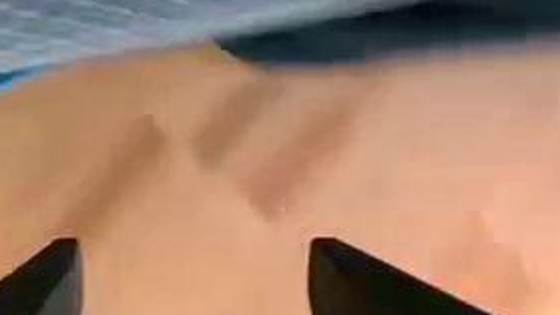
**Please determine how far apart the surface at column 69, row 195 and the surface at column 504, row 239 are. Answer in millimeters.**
116

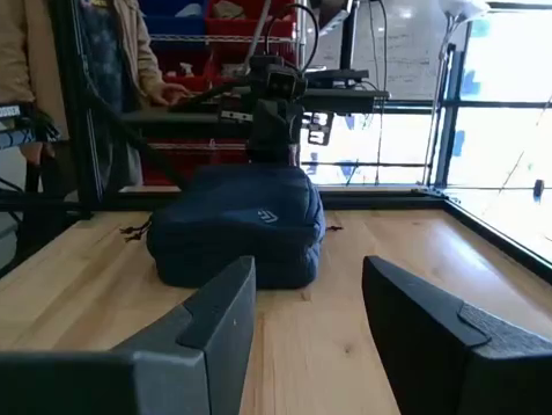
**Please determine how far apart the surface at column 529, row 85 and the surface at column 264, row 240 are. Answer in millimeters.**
3467

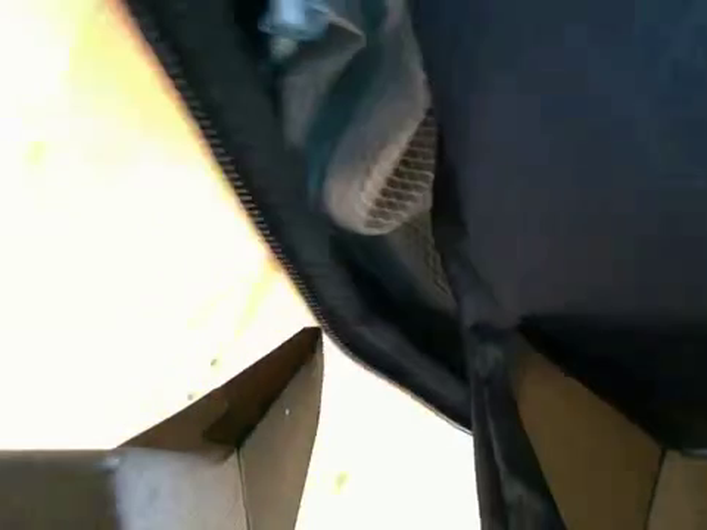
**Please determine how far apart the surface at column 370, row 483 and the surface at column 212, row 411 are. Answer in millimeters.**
254

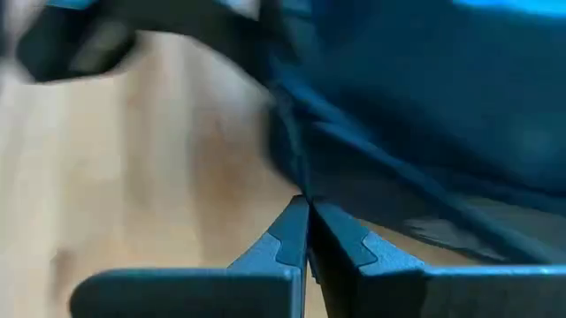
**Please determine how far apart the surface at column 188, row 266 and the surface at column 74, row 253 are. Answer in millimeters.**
71

